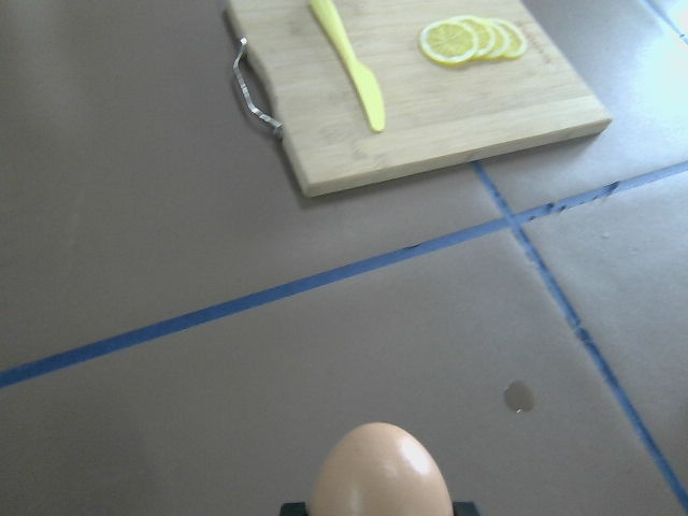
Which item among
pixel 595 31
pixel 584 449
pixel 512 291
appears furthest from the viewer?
pixel 595 31

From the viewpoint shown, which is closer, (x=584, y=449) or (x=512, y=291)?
(x=584, y=449)

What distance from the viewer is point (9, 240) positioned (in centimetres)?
33.5

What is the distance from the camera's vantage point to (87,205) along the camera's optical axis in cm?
35.9

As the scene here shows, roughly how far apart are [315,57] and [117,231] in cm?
23.6

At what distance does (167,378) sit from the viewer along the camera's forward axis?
0.316 m

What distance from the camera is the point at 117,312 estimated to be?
1.073 ft

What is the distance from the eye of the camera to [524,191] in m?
0.455

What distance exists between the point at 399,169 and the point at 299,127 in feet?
0.295

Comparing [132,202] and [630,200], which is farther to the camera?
[630,200]

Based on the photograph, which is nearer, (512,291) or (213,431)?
(213,431)

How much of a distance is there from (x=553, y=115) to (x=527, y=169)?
0.218 feet

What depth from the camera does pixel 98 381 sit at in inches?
12.07

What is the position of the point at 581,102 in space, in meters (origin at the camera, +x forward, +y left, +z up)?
(0.506, -0.239, 0.160)

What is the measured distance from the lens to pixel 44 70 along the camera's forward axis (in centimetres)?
41.1

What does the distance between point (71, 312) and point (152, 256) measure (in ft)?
0.204

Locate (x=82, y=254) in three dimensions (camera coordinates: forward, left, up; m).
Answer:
(0.340, 0.179, 0.005)

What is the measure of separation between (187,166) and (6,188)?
12.5 cm

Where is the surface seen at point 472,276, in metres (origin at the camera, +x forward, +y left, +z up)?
(0.397, -0.102, -0.013)

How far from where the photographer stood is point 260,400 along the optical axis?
1.050 ft

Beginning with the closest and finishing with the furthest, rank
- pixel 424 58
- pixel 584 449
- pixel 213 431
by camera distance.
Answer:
pixel 213 431
pixel 584 449
pixel 424 58

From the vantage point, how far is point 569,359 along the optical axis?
1.236 ft

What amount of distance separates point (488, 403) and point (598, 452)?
0.083 meters
